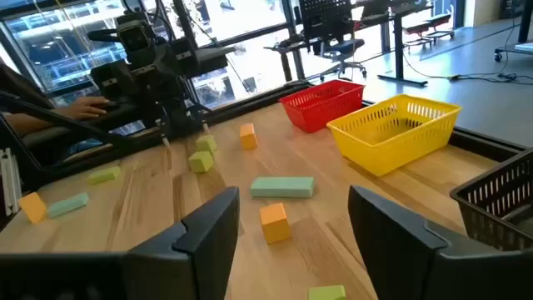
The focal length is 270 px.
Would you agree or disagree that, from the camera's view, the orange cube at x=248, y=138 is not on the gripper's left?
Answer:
disagree
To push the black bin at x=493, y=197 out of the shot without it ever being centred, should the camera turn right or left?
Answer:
left
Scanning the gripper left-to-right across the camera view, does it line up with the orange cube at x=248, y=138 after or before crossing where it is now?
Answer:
before
